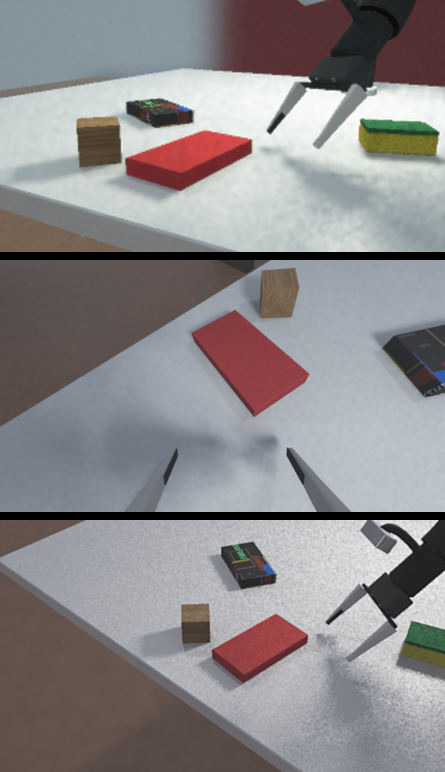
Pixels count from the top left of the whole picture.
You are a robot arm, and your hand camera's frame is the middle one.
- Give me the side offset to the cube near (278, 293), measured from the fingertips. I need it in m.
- Roughly 0.07 m right.
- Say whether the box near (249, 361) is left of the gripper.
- no
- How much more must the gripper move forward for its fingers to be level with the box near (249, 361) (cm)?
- Approx. 7 cm.
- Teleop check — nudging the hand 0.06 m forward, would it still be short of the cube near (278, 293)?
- yes
